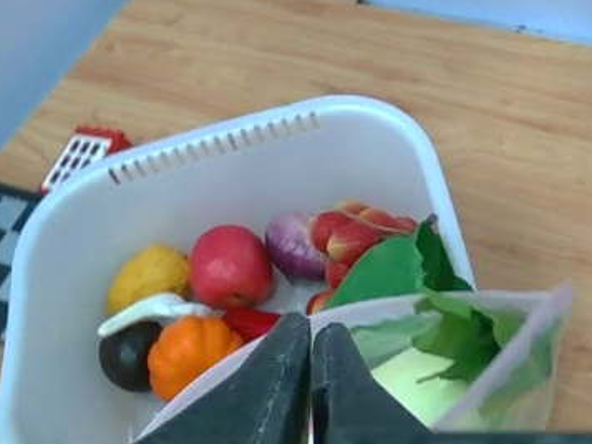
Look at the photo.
Depth of the orange pumpkin from the viewer? Answer in a sentence. -> The depth is 22.5 inches.
Please tell me the depth of pixel (x=296, y=197) as seen from the camera. Answer in a sentence. -> I'd say 25.5 inches.
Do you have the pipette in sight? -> No.
Camera-to-pixel (x=589, y=75) range? Tell me briefly. -> Around 28.0 inches.
